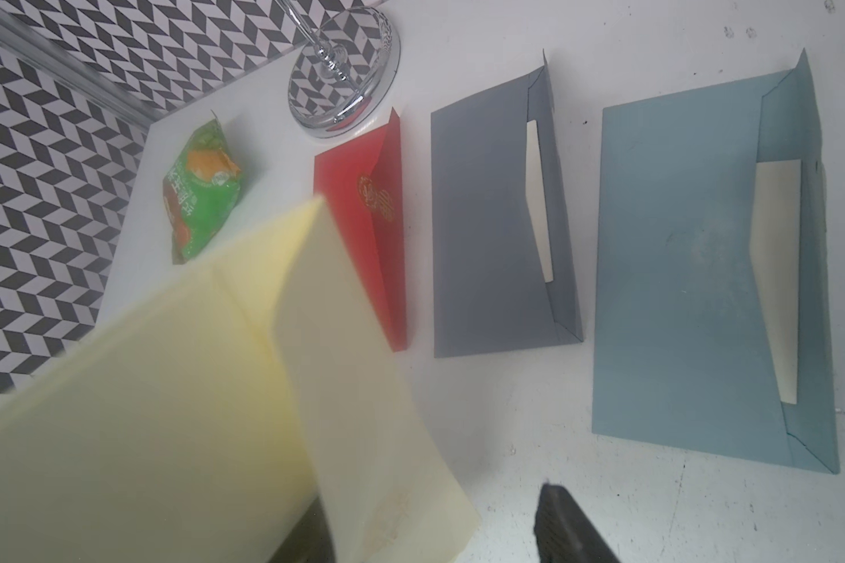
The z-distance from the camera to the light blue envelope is 23 centimeters.
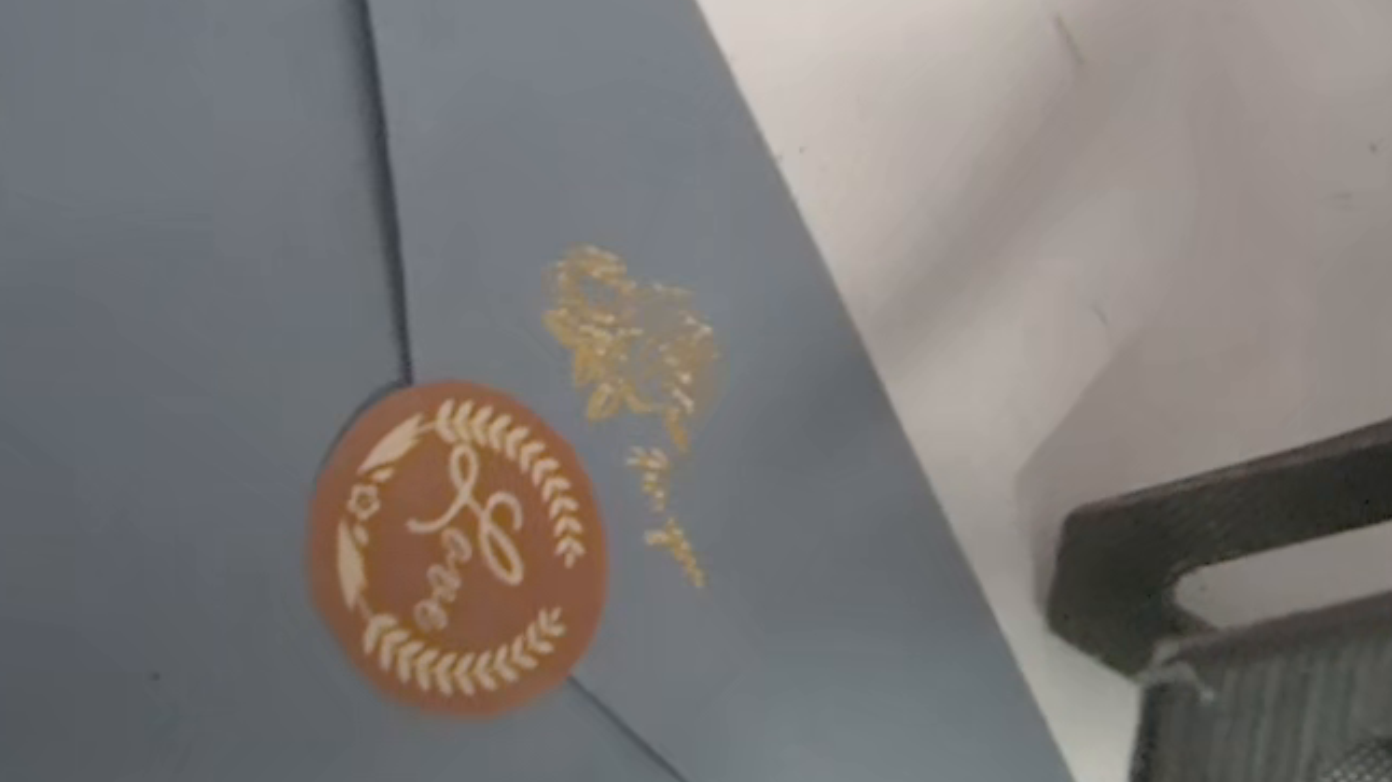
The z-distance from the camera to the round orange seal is 14 centimeters.
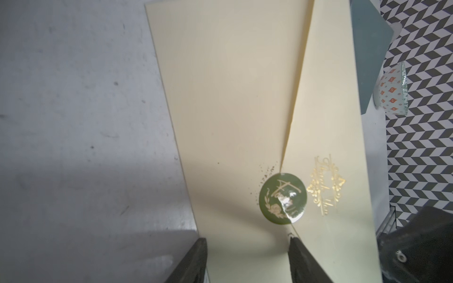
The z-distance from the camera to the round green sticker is 10 centimeters.
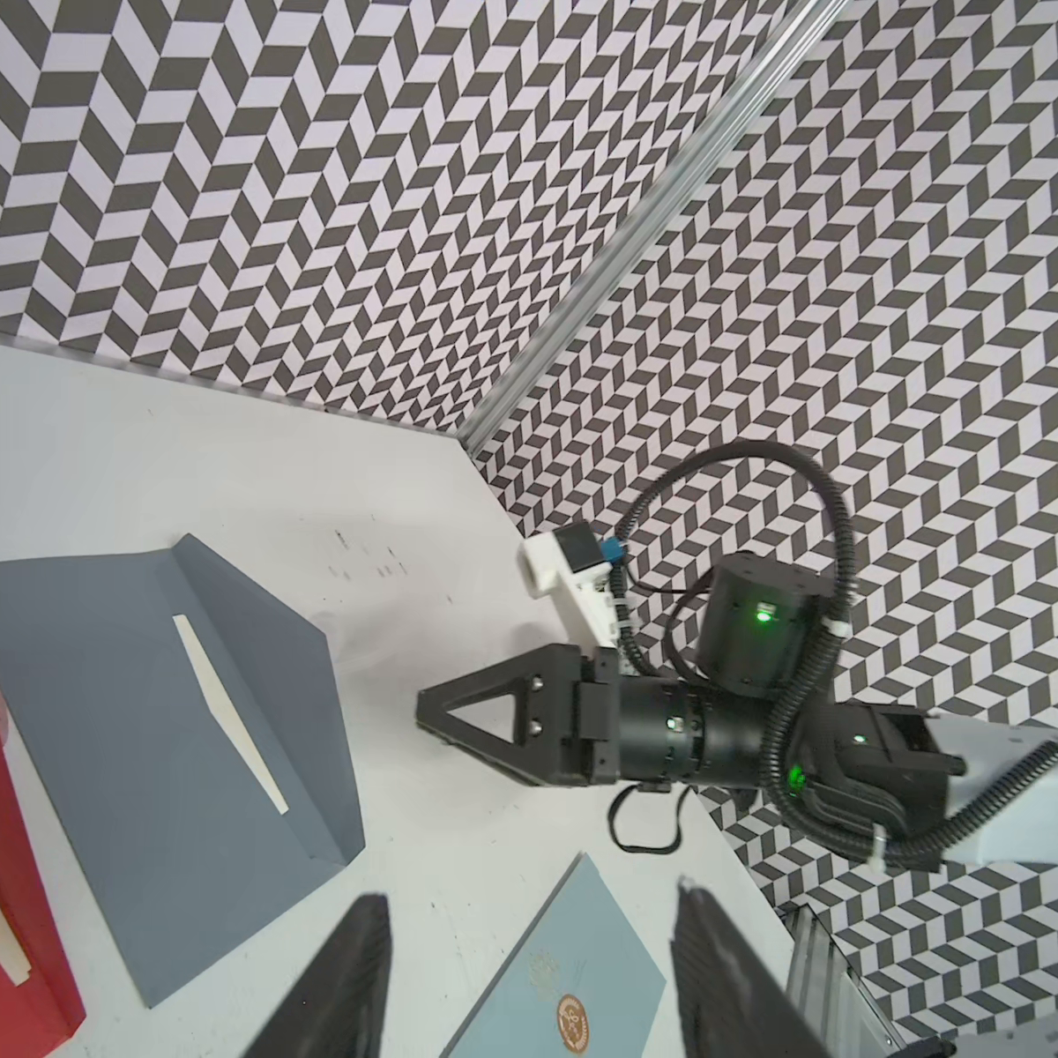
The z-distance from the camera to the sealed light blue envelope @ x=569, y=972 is 41 centimeters.
